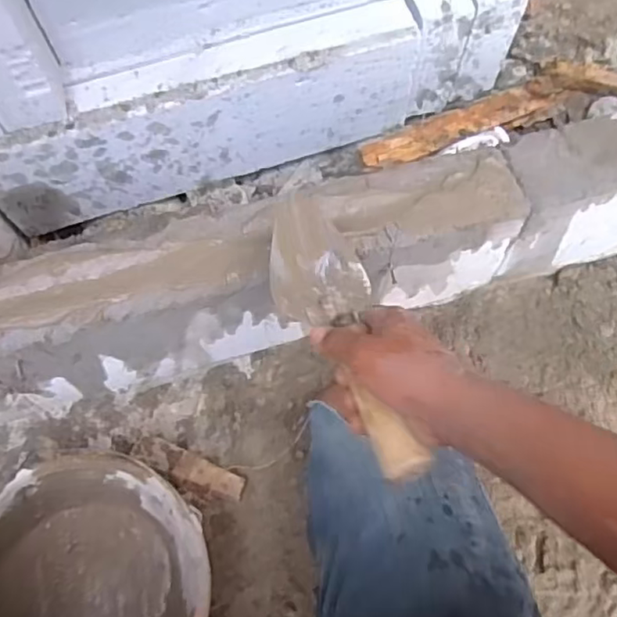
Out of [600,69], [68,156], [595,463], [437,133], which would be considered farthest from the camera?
[600,69]

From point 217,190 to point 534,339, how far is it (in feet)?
1.670

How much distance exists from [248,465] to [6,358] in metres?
0.334

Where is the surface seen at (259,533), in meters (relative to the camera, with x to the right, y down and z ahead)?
(-0.061, 0.275, 0.777)

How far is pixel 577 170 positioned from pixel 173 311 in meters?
0.477

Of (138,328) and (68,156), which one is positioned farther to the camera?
(68,156)

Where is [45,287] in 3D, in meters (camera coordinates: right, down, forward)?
(-0.266, -0.022, 0.619)

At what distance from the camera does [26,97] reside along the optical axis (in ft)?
2.249

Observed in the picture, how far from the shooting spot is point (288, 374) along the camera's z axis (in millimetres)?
814

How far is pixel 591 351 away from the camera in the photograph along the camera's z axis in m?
0.850

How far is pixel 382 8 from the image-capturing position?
796mm

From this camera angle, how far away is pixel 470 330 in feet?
2.778

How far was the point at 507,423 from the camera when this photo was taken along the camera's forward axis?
0.370 m

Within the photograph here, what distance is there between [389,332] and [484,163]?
34.4 centimetres

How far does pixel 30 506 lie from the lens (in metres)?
0.702

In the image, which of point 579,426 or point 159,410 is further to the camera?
point 159,410

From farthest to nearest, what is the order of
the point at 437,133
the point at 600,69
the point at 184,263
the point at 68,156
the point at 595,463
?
the point at 600,69 → the point at 437,133 → the point at 68,156 → the point at 184,263 → the point at 595,463

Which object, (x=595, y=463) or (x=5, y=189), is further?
(x=5, y=189)

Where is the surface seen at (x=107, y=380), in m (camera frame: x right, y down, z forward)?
(-0.241, 0.085, 0.742)

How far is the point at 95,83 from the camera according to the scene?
0.750m

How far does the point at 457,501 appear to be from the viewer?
58.9cm

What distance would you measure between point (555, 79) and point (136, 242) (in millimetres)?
762

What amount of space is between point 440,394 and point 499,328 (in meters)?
0.494
